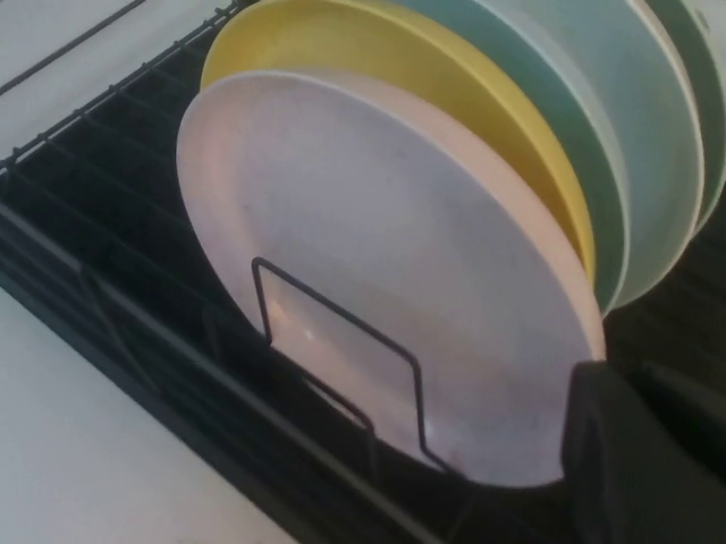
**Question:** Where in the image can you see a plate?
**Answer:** x=374, y=273

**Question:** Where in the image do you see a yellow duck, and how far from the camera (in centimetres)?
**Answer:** I can't spot any yellow duck.

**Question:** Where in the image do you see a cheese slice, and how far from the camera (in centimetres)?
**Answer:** There isn't a cheese slice in this view.

